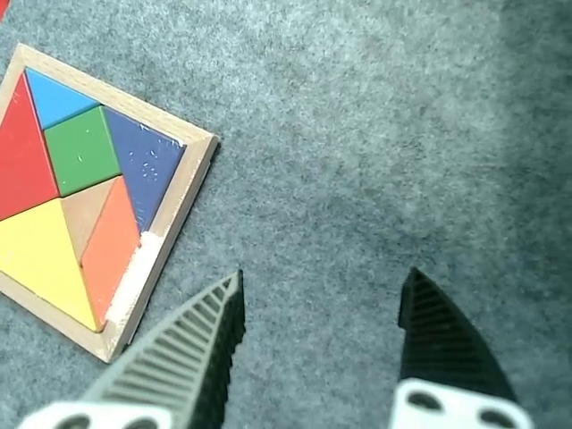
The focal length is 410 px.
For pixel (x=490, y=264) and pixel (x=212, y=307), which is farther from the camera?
Pixel (x=490, y=264).
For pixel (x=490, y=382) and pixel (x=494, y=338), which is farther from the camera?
Pixel (x=494, y=338).
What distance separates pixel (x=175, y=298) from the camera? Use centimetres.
~23.1cm.
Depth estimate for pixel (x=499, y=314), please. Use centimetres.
~18.7cm.
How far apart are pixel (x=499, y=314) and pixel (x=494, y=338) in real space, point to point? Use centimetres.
~1.1cm.
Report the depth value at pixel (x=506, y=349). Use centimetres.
~18.7cm.
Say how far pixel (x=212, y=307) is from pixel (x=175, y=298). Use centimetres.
~13.5cm.
